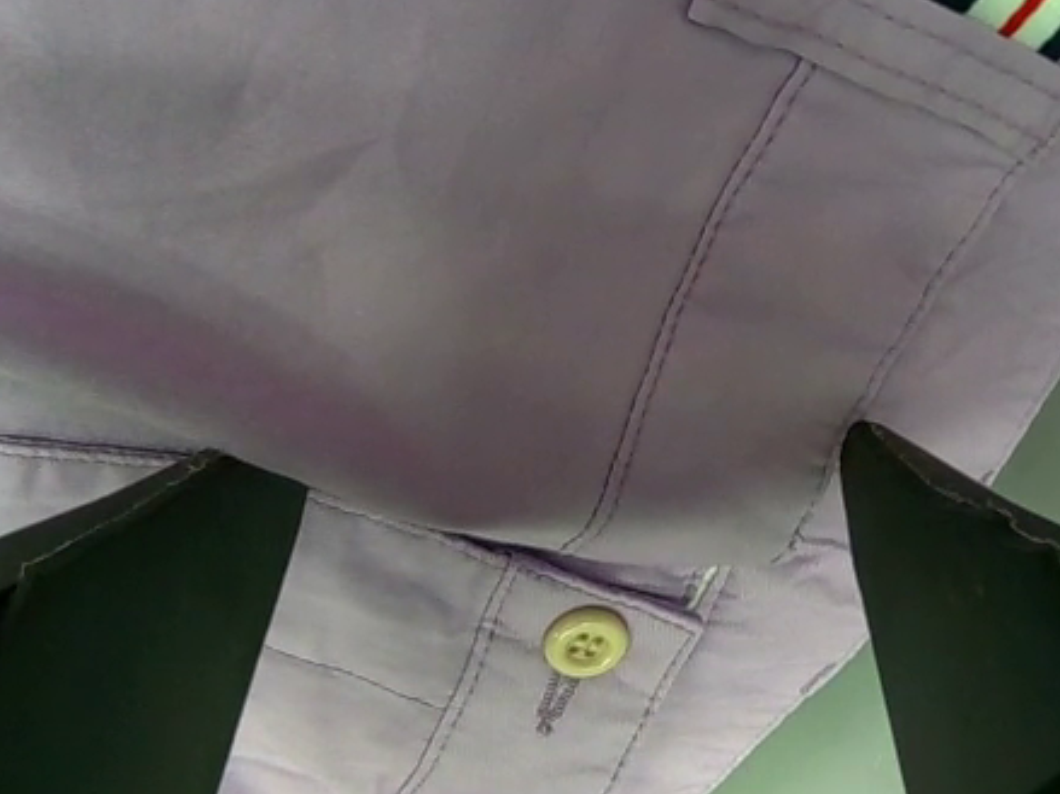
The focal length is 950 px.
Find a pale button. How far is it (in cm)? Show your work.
Position in the image: (587, 645)
Edge pixels: (545, 656), (628, 629)
Size in pixels = √((628 − 545)² + (656 − 629)²) = 87 px
True size ≈ 1.5 cm
Distance from the camera = focal length × true size ÷ size in pixels = 950 × 1.5 ÷ 87 = 16.4 cm
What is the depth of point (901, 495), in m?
0.121
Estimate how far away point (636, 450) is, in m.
0.143
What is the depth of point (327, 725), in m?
0.173
